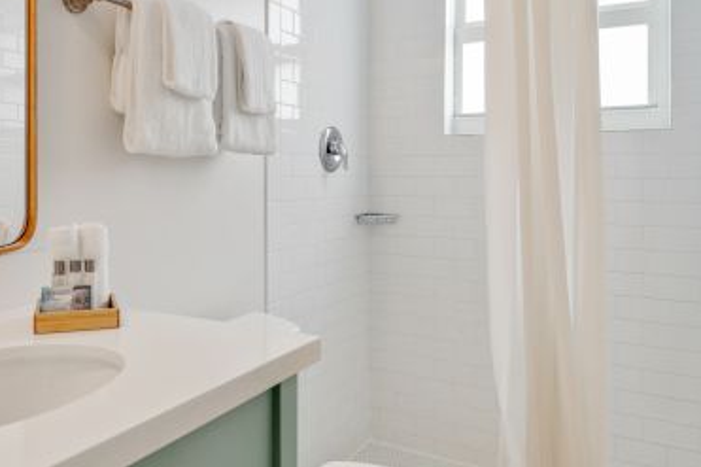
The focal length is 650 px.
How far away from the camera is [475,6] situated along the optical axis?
265 centimetres

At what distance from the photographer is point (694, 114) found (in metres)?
2.26

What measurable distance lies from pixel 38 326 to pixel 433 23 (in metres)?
2.05

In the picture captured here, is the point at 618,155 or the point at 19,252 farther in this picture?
the point at 618,155

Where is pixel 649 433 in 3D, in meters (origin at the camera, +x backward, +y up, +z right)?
(-2.42, -0.68, 1.02)

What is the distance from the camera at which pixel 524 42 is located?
5.61ft

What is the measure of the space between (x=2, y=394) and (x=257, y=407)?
0.38 metres

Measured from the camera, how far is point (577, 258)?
67.0 inches

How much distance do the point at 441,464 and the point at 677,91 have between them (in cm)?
164

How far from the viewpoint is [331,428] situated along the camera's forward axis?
2.52 metres

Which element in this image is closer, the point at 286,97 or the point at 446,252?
the point at 286,97

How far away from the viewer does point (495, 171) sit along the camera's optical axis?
1773mm

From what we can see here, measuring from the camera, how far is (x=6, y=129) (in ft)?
3.74

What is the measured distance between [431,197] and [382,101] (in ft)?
1.48

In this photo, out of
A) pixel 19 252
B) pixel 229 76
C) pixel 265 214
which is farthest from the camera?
pixel 265 214

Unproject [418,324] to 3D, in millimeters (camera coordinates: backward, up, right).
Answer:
(-2723, -365, 270)

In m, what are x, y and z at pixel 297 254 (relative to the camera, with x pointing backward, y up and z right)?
(-2.22, -0.07, -0.18)

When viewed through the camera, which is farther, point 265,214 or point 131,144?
point 265,214

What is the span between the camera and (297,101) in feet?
7.25

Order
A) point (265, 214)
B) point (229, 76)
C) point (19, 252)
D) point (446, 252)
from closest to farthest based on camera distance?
point (19, 252) < point (229, 76) < point (265, 214) < point (446, 252)

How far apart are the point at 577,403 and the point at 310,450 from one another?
1.03m

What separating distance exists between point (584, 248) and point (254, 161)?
951 millimetres

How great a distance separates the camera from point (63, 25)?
126cm
